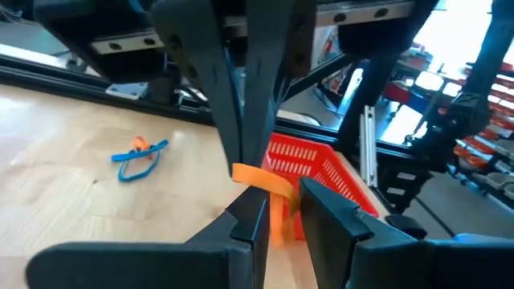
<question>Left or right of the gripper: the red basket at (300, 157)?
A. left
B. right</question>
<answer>B</answer>
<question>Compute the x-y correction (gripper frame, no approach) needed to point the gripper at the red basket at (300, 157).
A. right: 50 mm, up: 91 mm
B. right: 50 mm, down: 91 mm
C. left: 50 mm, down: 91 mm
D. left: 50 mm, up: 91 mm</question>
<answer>B</answer>
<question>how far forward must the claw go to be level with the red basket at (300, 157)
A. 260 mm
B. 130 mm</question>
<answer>A</answer>
